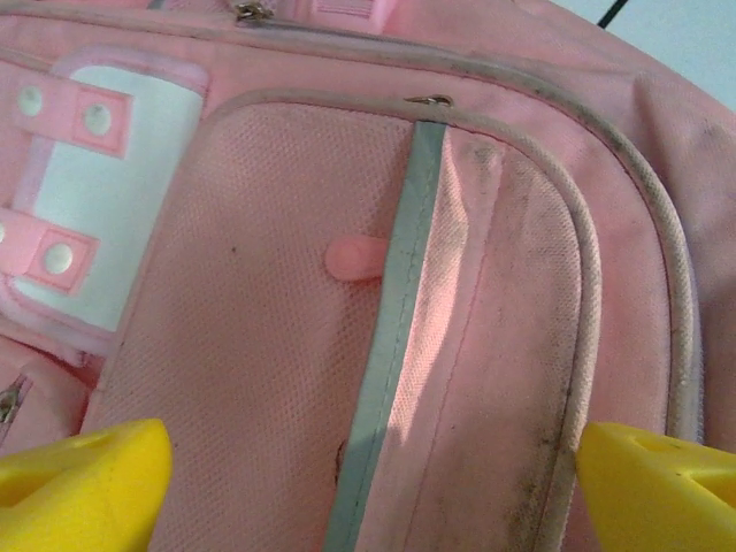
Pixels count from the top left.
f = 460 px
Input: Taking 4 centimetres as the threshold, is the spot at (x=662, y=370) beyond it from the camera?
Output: Yes.
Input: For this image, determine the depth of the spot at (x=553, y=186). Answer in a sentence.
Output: The spot at (x=553, y=186) is at a depth of 0.115 metres.
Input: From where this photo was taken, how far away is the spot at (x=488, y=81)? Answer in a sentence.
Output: The z-distance from the camera to the spot at (x=488, y=81) is 0.139 metres.
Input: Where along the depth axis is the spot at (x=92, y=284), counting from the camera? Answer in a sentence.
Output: From where the picture was taken, the spot at (x=92, y=284) is about 0.172 metres away.
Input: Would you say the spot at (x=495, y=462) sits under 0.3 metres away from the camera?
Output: Yes.
